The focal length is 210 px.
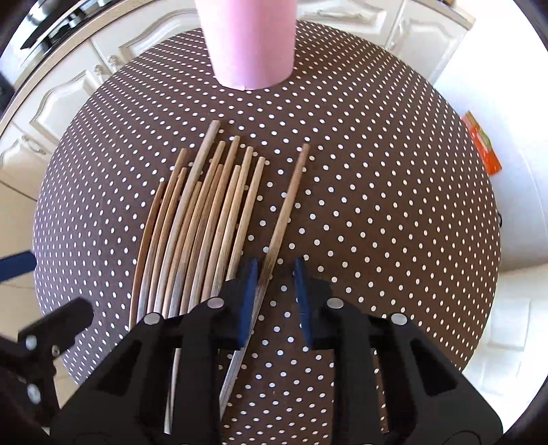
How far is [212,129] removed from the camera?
15.7 cm

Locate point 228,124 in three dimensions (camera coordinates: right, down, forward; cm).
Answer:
(-3.9, -7.2, 16.2)

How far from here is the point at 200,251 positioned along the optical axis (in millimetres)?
134

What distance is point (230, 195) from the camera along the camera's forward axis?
14.4 cm

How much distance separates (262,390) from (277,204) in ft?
0.44

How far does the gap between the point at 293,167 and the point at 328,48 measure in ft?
0.62

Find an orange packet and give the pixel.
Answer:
[483, 147]

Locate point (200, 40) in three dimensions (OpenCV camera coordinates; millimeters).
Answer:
(-104, -236, 207)

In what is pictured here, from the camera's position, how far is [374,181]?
0.500 ft

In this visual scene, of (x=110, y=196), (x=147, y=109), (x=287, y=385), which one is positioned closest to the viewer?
(x=287, y=385)

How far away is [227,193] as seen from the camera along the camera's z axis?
14.5 centimetres

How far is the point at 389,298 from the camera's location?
12.8 centimetres

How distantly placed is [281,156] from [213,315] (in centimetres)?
11.9

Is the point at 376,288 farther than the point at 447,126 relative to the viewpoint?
No

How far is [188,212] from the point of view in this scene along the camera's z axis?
0.14m

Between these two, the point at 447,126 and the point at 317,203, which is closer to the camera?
the point at 317,203

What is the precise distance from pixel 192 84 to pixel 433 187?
0.26 meters

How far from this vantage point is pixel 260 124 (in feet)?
0.54
